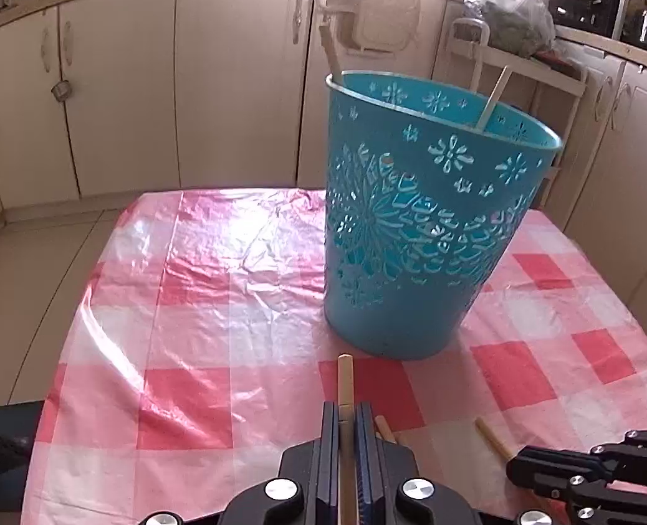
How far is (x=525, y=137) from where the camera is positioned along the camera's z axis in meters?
0.203

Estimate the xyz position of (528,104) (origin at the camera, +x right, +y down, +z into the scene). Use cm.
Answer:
(64.9, -53.9, 104.8)

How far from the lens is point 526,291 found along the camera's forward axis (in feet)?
1.034

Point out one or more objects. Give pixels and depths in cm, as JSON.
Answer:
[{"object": "whole blue openwork basket", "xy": [424, 222], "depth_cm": 17.2}]

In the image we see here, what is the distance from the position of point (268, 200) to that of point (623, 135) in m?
0.905

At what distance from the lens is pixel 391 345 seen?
23.3cm

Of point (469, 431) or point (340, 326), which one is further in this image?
point (340, 326)

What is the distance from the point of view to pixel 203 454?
17.4 cm

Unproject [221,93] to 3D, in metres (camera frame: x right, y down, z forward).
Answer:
(-0.288, -0.488, 0.992)

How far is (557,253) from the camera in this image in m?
0.375

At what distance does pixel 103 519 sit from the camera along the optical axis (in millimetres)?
132

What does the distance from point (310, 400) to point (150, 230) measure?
220mm

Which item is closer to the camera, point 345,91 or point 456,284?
point 345,91

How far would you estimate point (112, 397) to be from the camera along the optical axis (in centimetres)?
19.1

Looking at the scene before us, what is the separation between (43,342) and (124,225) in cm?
63.6

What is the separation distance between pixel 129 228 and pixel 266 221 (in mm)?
131

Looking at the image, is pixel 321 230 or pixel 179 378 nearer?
pixel 179 378

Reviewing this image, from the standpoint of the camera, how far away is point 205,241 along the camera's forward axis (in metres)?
0.323
